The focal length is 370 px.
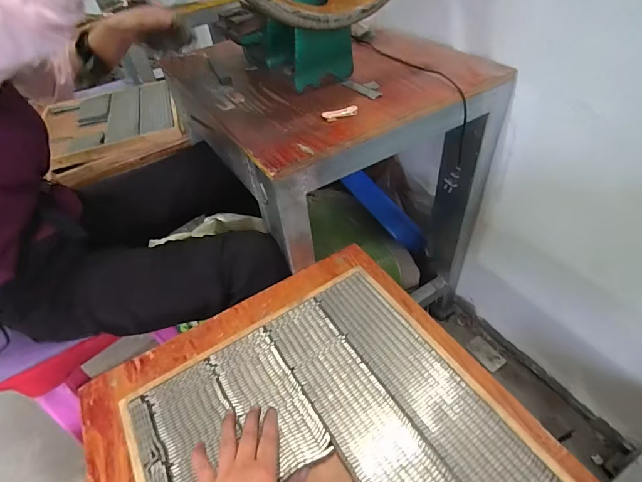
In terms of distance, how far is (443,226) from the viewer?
96.5 cm

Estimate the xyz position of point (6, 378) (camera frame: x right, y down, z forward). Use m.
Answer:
(-0.558, 0.244, 0.657)

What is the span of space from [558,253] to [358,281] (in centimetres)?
48.3

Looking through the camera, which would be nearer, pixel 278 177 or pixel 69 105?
pixel 278 177

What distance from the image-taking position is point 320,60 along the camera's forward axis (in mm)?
647

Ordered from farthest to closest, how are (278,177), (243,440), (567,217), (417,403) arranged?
(567,217) > (278,177) > (417,403) > (243,440)

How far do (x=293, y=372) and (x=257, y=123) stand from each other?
0.395 metres

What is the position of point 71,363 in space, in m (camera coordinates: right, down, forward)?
(-0.471, 0.231, 0.697)

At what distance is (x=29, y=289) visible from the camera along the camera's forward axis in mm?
594

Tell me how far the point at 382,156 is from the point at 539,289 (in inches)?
22.17

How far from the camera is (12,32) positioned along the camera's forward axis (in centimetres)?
33.5

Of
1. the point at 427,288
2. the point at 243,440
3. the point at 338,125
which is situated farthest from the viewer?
the point at 427,288

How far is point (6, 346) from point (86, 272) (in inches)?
7.88

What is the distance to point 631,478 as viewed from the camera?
0.759 m

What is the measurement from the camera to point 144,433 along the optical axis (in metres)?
0.464

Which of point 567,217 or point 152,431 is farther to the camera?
point 567,217

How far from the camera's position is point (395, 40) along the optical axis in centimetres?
82.2

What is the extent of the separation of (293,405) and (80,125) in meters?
1.068

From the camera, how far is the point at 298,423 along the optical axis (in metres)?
0.455

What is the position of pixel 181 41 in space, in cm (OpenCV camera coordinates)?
(-25.0, -35.9, 66.4)

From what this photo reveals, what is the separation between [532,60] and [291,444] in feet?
2.441

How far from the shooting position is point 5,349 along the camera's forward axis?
2.162 feet

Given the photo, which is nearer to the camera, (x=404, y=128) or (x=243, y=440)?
(x=243, y=440)
